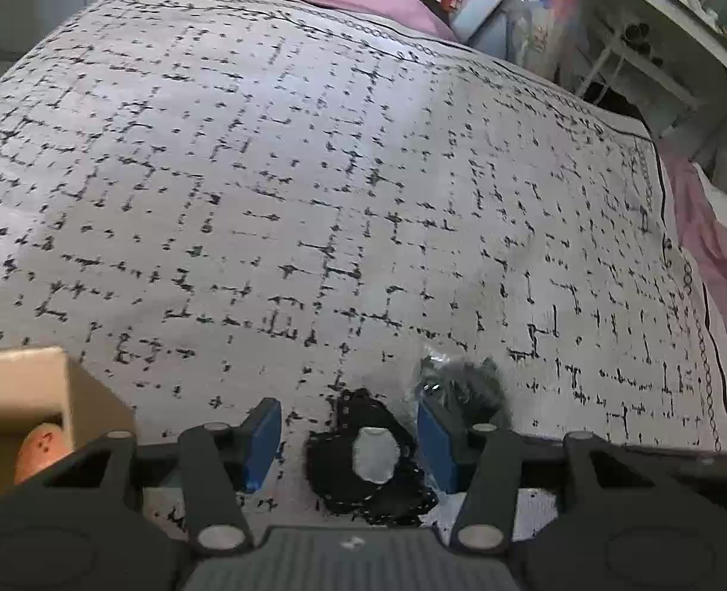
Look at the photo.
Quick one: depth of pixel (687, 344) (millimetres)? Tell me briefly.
The distance from the camera to pixel (687, 344) is 322 millimetres.

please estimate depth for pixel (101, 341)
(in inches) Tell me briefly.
Looking through the camera, pixel (101, 341) is about 8.2 inches away.

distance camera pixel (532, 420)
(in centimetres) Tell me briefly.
Looking through the camera, pixel (532, 420) is about 24.0 centimetres away.

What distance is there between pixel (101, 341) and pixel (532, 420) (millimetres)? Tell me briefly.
Taking depth into account, pixel (101, 341) and pixel (532, 420) are 248 millimetres apart.

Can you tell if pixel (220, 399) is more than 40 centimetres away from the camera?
no

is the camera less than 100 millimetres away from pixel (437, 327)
no

